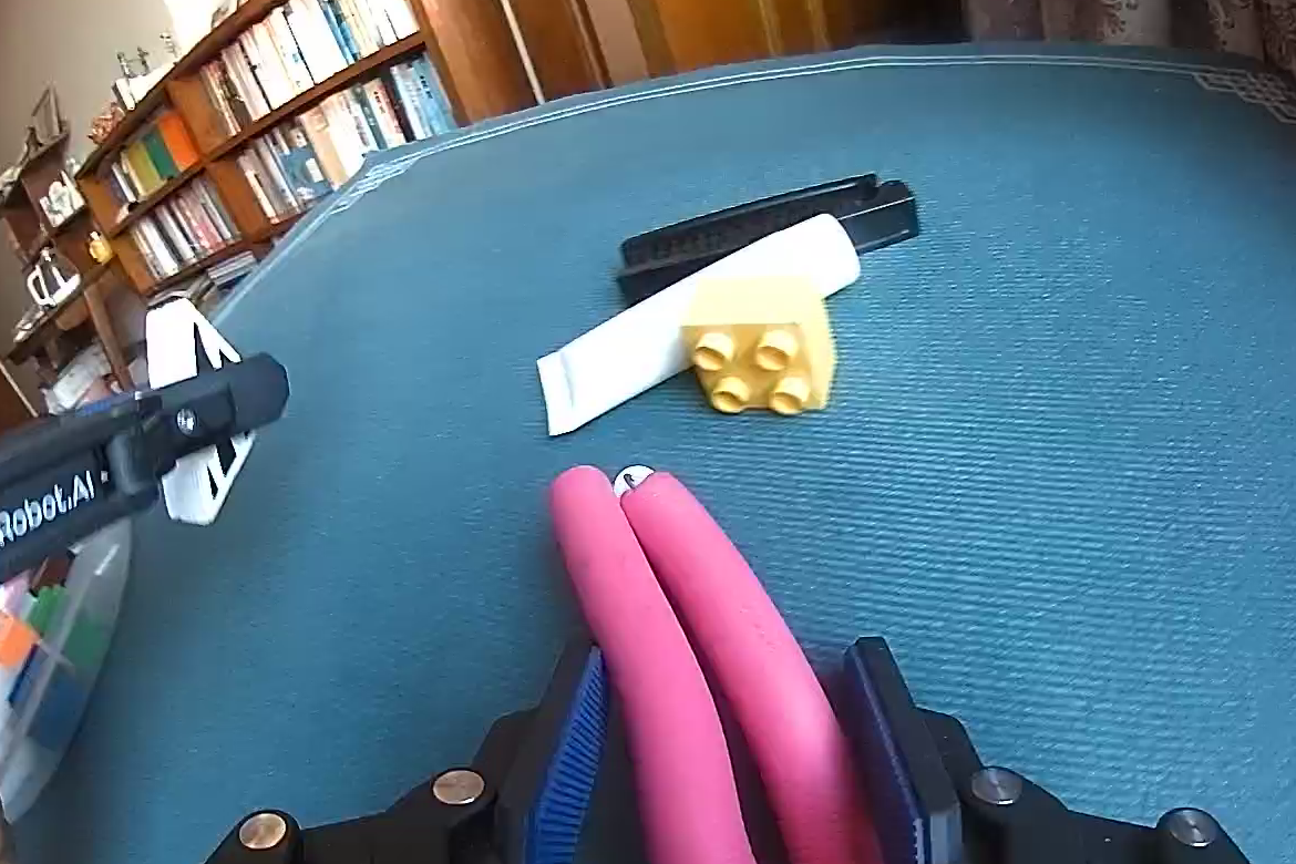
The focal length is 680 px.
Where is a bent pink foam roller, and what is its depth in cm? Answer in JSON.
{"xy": [617, 546], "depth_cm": 12.9}
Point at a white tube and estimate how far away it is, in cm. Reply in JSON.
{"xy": [635, 351], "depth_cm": 18.9}
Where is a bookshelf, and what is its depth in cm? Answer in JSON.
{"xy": [401, 11], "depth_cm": 91.2}
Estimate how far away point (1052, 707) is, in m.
0.108
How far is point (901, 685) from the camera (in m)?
0.100
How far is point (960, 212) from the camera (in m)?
0.219
